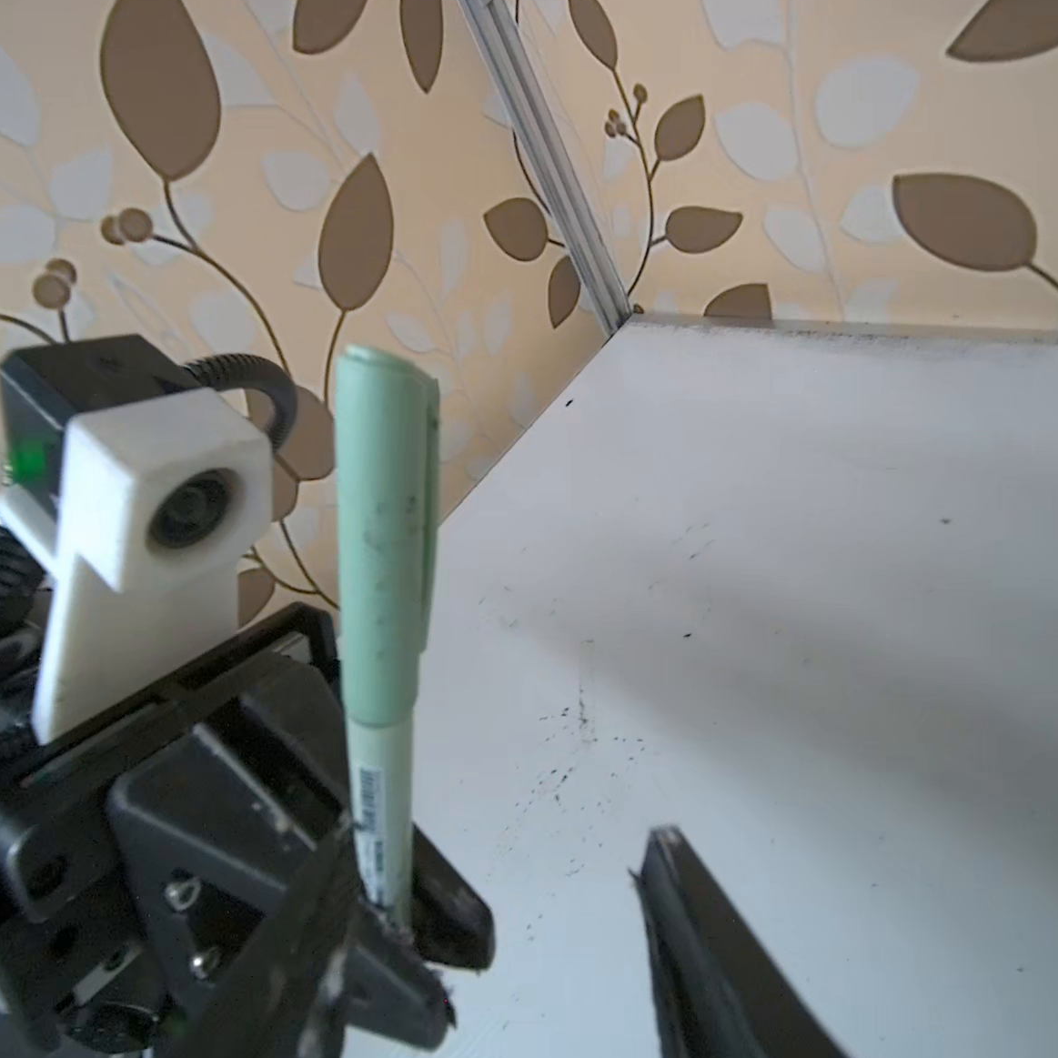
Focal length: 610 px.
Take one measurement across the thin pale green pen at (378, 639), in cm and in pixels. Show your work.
Actual span ≈ 1.4 cm
Endpoints: (341, 639), (427, 639)
Span in pixels = 427 - 341 = 86 px
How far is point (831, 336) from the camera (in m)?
0.603
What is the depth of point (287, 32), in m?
0.589
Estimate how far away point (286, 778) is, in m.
0.147
